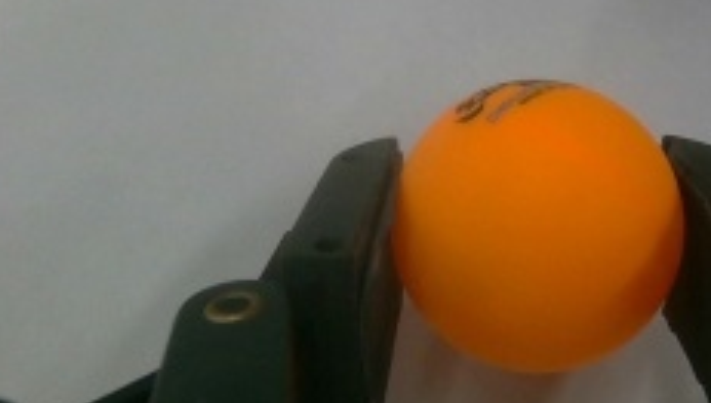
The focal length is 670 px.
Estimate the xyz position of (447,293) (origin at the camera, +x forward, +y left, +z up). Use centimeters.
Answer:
(8.2, -1.1, -1.1)

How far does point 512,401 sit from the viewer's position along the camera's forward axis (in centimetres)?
11.0

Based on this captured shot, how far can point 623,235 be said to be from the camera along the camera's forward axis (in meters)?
0.074

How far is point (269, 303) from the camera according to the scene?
7.2cm

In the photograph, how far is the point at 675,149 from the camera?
0.287 ft

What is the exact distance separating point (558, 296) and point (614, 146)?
0.063 ft

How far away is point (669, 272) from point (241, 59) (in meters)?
0.097

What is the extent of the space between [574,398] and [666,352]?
20 millimetres

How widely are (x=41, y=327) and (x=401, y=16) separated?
0.302 feet

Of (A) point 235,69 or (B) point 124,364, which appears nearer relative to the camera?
(B) point 124,364

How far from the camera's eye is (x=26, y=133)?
0.134m

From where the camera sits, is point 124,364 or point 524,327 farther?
point 124,364

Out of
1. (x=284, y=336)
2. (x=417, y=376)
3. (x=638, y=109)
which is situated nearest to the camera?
(x=284, y=336)

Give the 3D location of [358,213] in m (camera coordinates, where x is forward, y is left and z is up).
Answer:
(0.081, -0.001, -0.001)

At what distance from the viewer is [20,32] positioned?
14.5cm

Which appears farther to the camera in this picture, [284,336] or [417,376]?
[417,376]

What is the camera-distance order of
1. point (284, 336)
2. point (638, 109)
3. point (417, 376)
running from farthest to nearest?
point (638, 109) → point (417, 376) → point (284, 336)

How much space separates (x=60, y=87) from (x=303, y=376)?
0.092 m

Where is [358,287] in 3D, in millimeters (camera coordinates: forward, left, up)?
(74, -1, -9)

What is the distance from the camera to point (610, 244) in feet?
0.242

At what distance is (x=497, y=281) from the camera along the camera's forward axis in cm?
7.7

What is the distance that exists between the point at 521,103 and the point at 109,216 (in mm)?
79

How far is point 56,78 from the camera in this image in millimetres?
140
